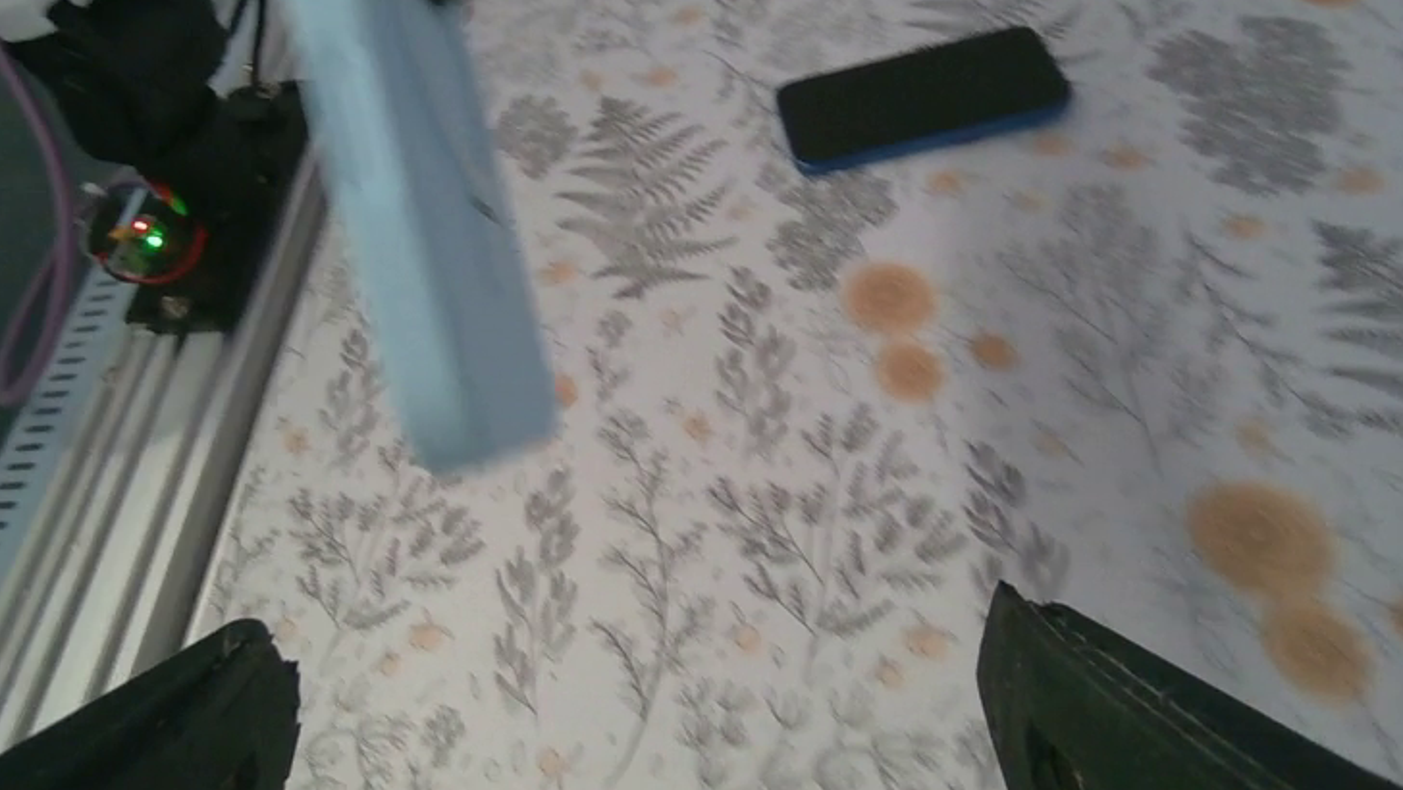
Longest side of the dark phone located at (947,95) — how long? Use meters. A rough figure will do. About 0.15 m.
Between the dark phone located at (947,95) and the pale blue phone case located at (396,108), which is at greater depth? The dark phone.
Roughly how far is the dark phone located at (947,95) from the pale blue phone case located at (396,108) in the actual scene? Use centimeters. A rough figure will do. About 40 cm.
